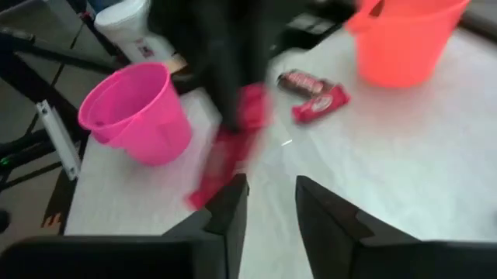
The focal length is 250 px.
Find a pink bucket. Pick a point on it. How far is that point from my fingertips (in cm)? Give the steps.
Where the fingertips would meet: pixel (273, 182), depth: about 10.9 cm
Pink bucket: pixel (121, 105), depth: about 42.6 cm
Forward = object depth - fingertip depth = 42.6 - 10.9 = 31.7 cm
Right of the fingertips: about -22.7 cm
Down from the fingertips: about -7.7 cm
Total distance = sqrt(forward^2 + right^2 + down^2) = sqrt(31.7^2 + (-22.7)^2 + (-7.7)^2) = 39.7 cm
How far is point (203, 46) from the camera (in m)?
0.12
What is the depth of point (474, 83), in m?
0.35
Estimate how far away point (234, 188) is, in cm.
8.8
